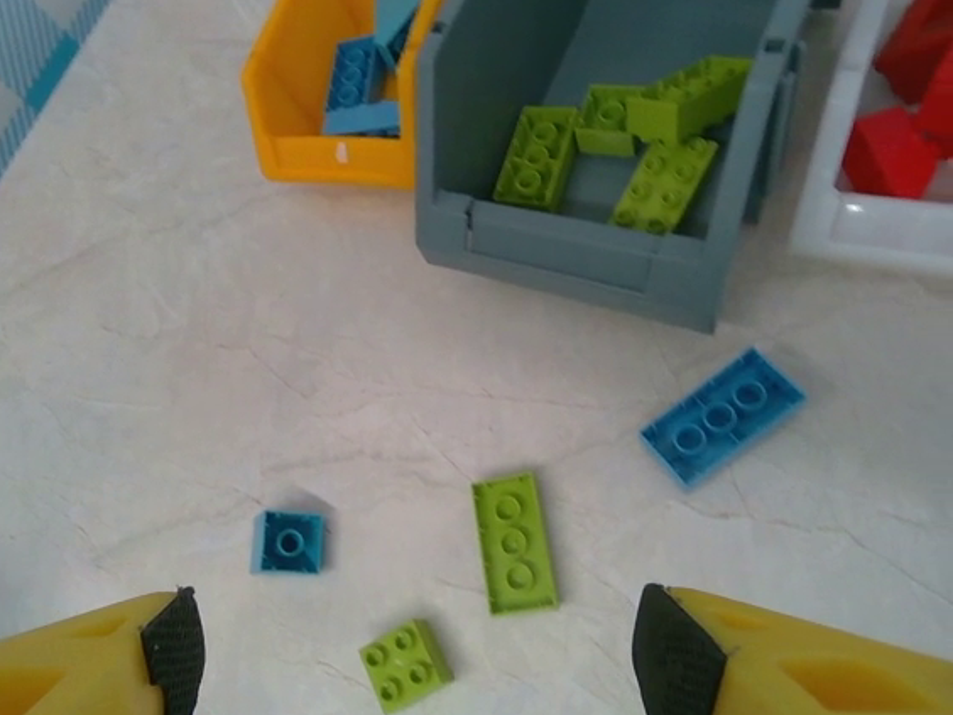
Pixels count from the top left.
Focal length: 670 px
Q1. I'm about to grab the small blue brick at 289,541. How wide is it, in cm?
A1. 4 centimetres

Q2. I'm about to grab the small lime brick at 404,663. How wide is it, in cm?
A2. 4 centimetres

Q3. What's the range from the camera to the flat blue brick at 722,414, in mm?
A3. 291 millimetres

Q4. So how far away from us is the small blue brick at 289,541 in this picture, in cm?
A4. 35 centimetres

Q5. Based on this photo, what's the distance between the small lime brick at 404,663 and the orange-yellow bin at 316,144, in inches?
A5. 12 inches

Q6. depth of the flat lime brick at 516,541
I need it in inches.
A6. 12 inches

